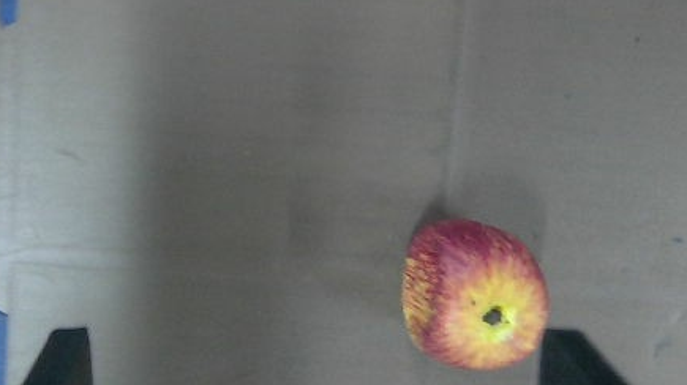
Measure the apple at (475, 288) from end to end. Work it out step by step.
Physical span ≈ 7.2 cm
Edge pixels: (475, 221), (475, 368)
Apparent span = 368 − 221 = 147 px
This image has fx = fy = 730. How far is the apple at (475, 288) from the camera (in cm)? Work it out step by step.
Distance = focal length × physical span ÷ apparent span = 730 × 7.2 ÷ 147 = 35.8 cm
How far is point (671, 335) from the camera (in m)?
0.42
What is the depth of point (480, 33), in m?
0.39
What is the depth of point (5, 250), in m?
0.39
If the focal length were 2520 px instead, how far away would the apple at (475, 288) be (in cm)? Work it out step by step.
Distance = focal length × physical span ÷ apparent span = 2520 × 7.2 ÷ 147 = 123.4 cm
